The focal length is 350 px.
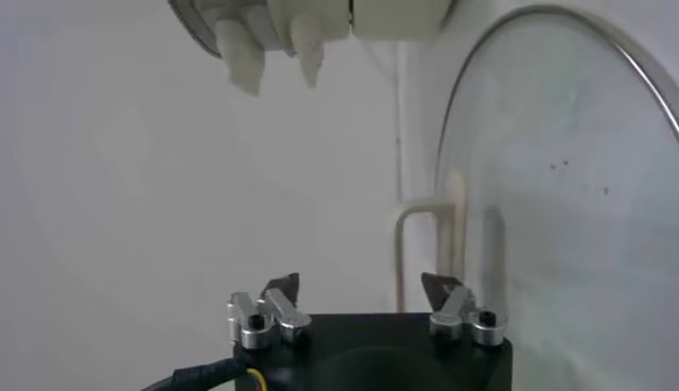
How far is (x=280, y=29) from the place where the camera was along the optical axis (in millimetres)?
266

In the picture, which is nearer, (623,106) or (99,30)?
(623,106)

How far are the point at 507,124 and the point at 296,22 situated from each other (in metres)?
0.169

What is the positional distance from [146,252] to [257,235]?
0.207m

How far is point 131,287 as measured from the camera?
0.642 m

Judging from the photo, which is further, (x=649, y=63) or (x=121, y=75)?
(x=121, y=75)

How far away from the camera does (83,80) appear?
2.034 feet

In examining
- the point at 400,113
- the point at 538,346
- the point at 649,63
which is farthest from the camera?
the point at 400,113

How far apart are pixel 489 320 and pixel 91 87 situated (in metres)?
0.740

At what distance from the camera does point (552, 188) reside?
6.79 inches

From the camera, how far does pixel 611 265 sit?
0.136 m

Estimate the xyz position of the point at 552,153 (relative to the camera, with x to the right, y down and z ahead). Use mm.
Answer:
(103, -22, 170)

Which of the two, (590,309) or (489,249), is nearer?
(590,309)

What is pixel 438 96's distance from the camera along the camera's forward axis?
366mm

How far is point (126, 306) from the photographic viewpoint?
64.5 centimetres

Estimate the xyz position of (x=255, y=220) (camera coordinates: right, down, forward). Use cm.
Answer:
(-15.9, 3.9, 63.3)

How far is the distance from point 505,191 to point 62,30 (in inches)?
30.67

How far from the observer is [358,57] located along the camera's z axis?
0.610 m

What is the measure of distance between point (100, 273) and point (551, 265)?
734 mm

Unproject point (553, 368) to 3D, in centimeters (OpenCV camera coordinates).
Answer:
(10.7, 8.5, 17.5)

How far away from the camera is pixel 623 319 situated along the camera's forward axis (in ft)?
0.431

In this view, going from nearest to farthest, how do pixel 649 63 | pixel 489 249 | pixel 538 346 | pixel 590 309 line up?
pixel 649 63, pixel 590 309, pixel 538 346, pixel 489 249

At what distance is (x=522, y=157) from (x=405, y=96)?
371 mm
